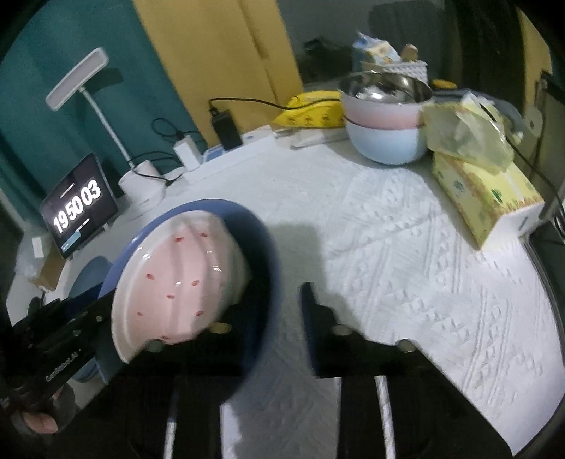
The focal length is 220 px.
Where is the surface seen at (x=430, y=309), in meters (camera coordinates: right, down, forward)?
(0.118, 0.061, 0.130)

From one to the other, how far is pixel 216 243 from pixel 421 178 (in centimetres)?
24.0

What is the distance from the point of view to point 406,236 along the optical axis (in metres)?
0.180

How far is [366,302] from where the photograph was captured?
0.156 m

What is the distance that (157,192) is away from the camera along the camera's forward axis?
39.6 centimetres

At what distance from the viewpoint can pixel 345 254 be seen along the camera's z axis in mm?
192

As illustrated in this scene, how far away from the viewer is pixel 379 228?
19.7 cm

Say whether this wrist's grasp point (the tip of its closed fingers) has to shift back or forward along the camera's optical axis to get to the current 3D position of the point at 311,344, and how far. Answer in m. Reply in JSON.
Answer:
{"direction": "back", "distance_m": 0.051}

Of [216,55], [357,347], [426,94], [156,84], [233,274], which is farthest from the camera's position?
[156,84]

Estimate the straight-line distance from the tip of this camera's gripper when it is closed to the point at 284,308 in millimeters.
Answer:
56

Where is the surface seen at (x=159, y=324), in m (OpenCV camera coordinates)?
(-0.085, 0.066, 0.125)

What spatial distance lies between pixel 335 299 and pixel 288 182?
177mm

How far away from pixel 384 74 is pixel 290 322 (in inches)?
12.37

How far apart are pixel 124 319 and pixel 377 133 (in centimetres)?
28.7

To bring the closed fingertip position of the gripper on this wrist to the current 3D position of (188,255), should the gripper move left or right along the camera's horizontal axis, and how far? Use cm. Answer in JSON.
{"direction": "left", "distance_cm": 6.4}

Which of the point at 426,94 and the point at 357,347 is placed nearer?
the point at 357,347

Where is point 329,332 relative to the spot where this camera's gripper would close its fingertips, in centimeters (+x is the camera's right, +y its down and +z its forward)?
(1.9, 0.4, -5.1)

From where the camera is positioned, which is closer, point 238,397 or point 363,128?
point 238,397

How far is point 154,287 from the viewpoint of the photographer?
5.53 inches

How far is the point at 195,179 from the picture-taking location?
0.380 metres

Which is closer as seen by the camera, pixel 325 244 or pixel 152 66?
pixel 325 244

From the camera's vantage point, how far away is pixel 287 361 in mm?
145

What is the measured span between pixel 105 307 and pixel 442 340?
25.9 cm

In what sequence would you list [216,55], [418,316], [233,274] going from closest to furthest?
1. [233,274]
2. [418,316]
3. [216,55]

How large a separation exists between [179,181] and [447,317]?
18.78 inches

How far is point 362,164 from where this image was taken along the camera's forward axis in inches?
10.54

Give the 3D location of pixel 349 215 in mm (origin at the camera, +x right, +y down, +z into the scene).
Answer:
(74, -16, 220)
